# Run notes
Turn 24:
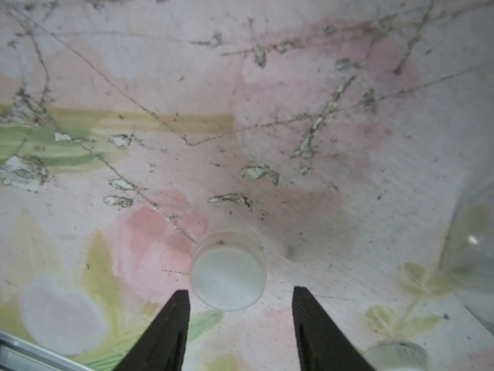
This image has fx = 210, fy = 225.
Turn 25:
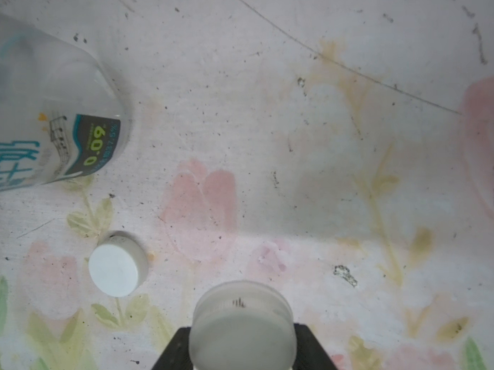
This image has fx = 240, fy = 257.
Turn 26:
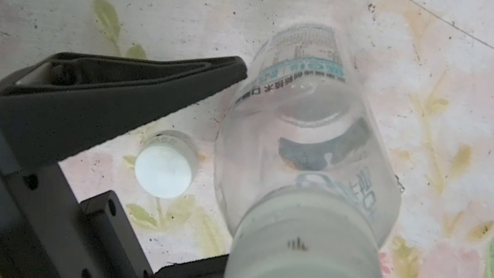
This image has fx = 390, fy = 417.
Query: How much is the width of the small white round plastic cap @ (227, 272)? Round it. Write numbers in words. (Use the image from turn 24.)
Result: Four centimetres
